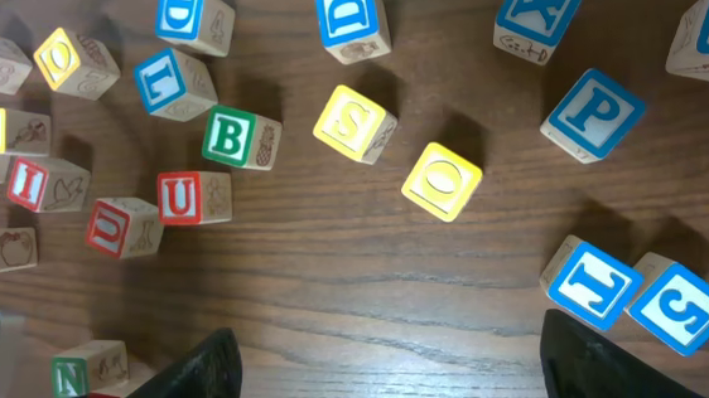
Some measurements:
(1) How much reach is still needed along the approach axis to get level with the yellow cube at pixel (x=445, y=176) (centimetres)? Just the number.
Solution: 11.2
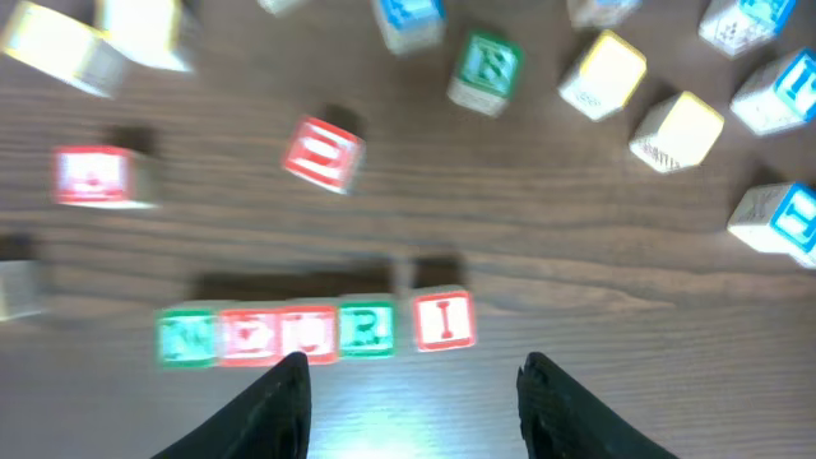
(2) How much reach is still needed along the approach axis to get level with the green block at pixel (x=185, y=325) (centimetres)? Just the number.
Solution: 9.7
